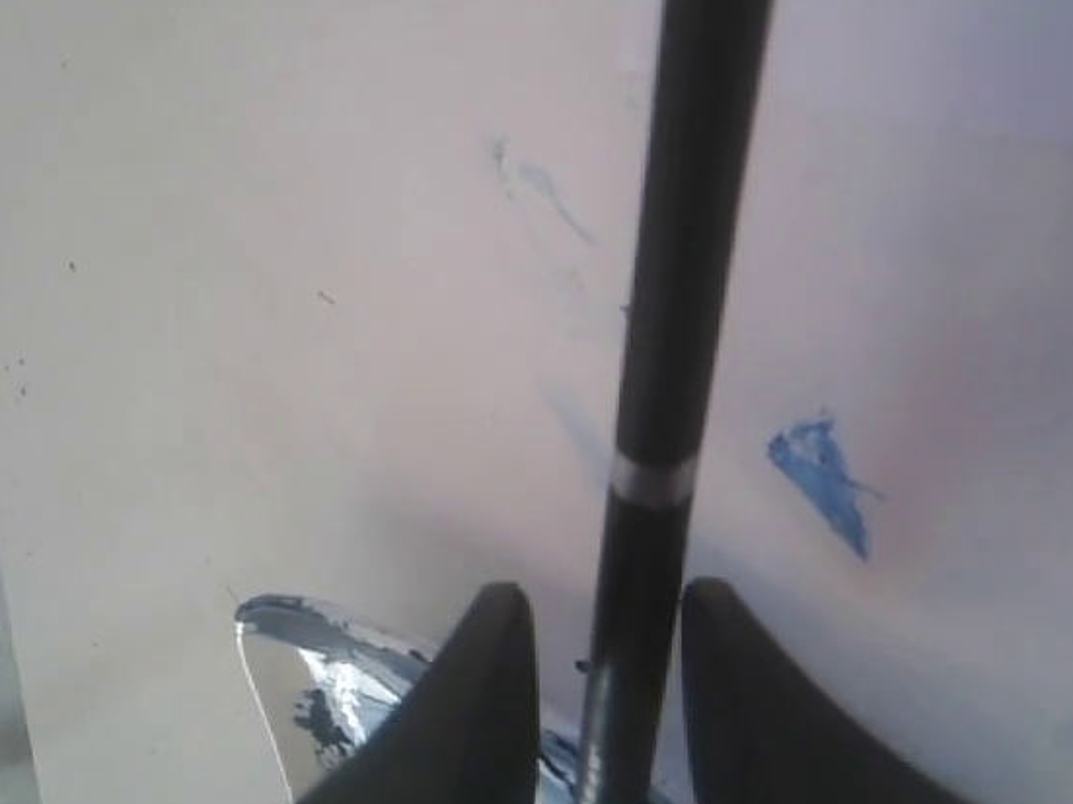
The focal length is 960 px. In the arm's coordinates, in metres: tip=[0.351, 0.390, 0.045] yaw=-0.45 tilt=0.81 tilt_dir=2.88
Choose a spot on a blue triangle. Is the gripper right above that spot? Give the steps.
Blue triangle: pixel (820, 479)
Where the gripper would land: (778, 543)
Gap right in the image ≈ 0.004 m
Gap up in the image ≈ 0.014 m
Image right, in the arm's axes = (cos(yaw), sin(yaw)) = (cos(-0.45), sin(-0.45)) = (0.900, -0.435)
Image up, in the arm's axes = (-sin(yaw), cos(yaw)) = (0.435, 0.900)
Move = gap right · image right + gap up · image up = 0.004 · (0.900, -0.435) + 0.014 · (0.435, 0.900) = (0.010, 0.011) m
Target = tip + move = (0.351, 0.390) + (0.010, 0.011) = (0.361, 0.401) m
Distance to move = √(0.010² + 0.011²) = 0.015 m
Lined up (within 0.02 m)? 0.015 < 0.02, so yes
